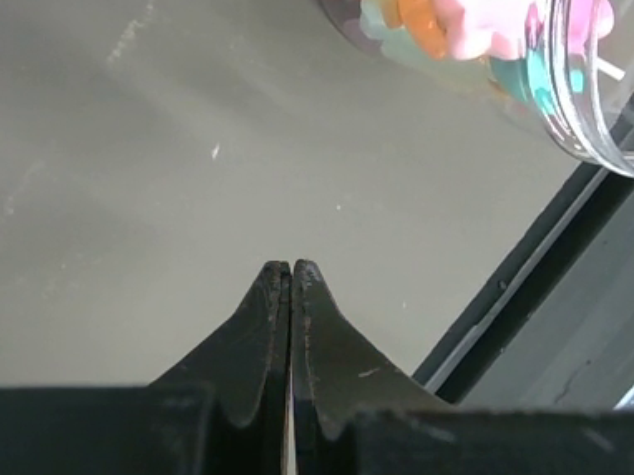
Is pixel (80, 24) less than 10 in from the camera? Yes
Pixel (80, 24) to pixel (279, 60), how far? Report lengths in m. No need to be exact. 0.06 m
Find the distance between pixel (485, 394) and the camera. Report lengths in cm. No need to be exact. 32 cm
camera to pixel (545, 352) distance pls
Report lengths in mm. 326 mm
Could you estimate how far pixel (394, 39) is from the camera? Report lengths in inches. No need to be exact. 6 in
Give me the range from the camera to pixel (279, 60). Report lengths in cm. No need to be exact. 19 cm
